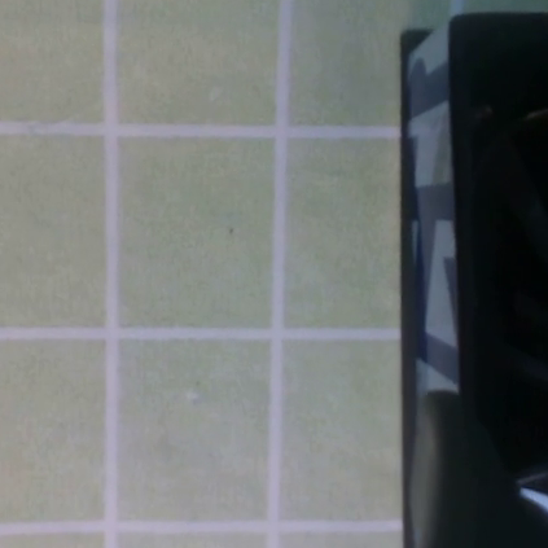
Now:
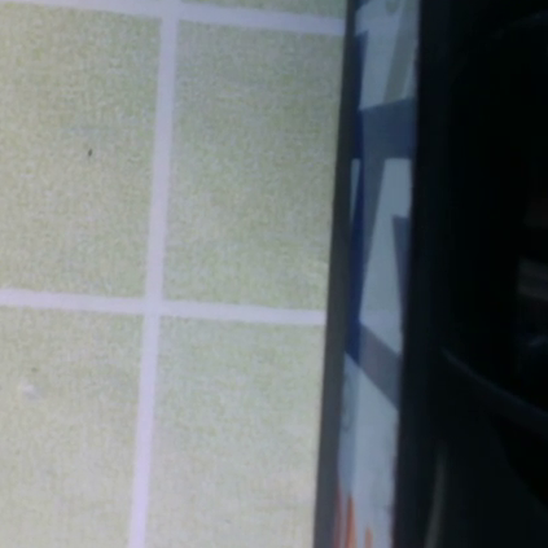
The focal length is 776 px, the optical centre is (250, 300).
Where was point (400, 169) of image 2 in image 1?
[446, 226]
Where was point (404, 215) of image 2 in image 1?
[452, 256]
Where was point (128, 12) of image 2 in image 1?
[253, 135]
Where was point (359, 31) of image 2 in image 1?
[411, 135]
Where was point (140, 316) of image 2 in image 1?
[269, 341]
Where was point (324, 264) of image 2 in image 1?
[396, 296]
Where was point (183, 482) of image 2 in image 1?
[305, 459]
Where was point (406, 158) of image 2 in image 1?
[449, 219]
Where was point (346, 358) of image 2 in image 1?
[417, 361]
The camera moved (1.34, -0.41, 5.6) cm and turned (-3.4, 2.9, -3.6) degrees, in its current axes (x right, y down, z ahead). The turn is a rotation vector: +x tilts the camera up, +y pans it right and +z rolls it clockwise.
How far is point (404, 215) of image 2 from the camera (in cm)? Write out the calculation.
Match in image 1: (452, 256)
Lens distortion: small
Corrected for the turn = (452, 256) rotated by (3.4, -2.9, 3.6) degrees = (415, 222)
Parallax in x = 415 - 404 = 11 px
Pixels from centre = 415 - 250 = 165 px
Depth = (focal length · move right - pixels from centre · move ahead) / parallax = (776 · 1.34 - 165 · 5.6) / 11 = (1039.84 - 924) / 11 = 115.84 / 11 = 10.5 cm
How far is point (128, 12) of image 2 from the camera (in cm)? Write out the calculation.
Match in image 1: (253, 135)
Lens distortion: small
Corrected for the turn = (253, 135) rotated by (3.4, -2.9, 3.6) degrees = (225, 85)
Parallax in x = 225 - 128 = 97 px
Pixels from centre = 225 - 250 = -25 px
Depth = (focal length · move right - pixels from centre · move ahead) / parallax = (776 · 1.34 - (-25) · 5.6) / 97 = (1039.84 - (-140)) / 97 = 1179.84 / 97 = 12.2 cm
